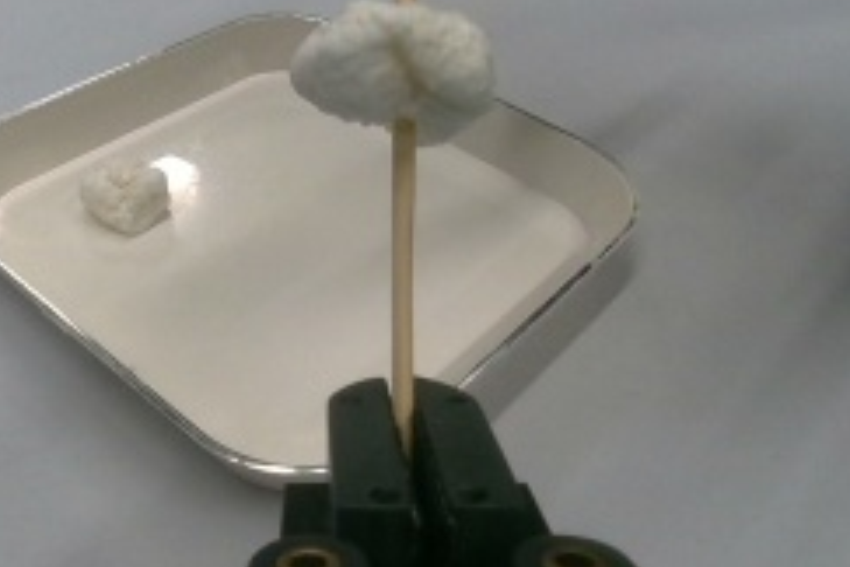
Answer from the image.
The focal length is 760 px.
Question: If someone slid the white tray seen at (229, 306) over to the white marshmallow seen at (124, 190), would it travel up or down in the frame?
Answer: Up.

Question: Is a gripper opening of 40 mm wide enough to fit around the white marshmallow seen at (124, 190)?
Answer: Yes.

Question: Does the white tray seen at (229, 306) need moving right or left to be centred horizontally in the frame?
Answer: Right.

